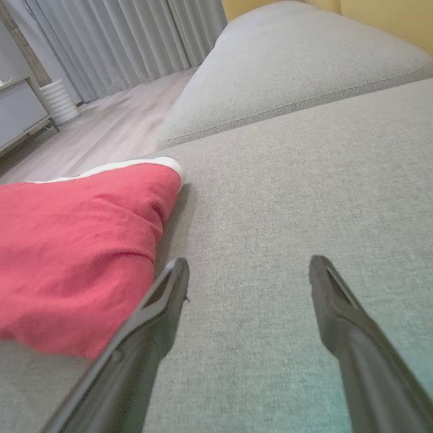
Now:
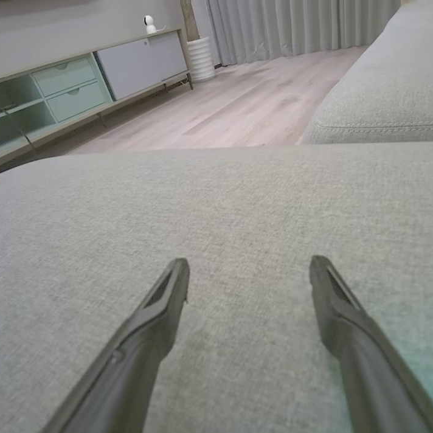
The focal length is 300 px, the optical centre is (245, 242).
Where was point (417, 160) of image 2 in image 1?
[186, 147]
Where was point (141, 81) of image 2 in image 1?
[1, 136]
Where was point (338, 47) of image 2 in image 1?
[189, 66]
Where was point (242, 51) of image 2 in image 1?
[100, 85]
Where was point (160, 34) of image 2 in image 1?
[9, 86]
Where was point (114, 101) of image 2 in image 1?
out of view
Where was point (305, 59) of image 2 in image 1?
[163, 82]
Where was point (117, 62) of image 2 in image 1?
out of view
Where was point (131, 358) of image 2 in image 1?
on the gripper
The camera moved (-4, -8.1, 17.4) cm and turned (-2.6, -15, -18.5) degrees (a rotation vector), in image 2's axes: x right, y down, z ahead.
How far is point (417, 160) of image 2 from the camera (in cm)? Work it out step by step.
Same point in image 1: (186, 147)
Lens distortion: small
With the camera's turn undone = (186, 147) rotated by (2.6, 15, 18.5) degrees = (299, 131)
Parallax in x = 299 − 417 = -118 px
Pixels from centre = 299 − 245 = 54 px
Depth = (focal length × move right − pixels from centre × move ahead) / parallax = (300 × (-4) − 54 × 17.4) / (-118) = (-1200 − 939.6) / (-118) = -2139.6 / (-118) = 18.1 cm
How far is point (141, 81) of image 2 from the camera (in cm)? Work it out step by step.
Same point in image 1: (1, 136)
Lens distortion: too large to triangulate
Depth by eye ≈ 226.0 cm
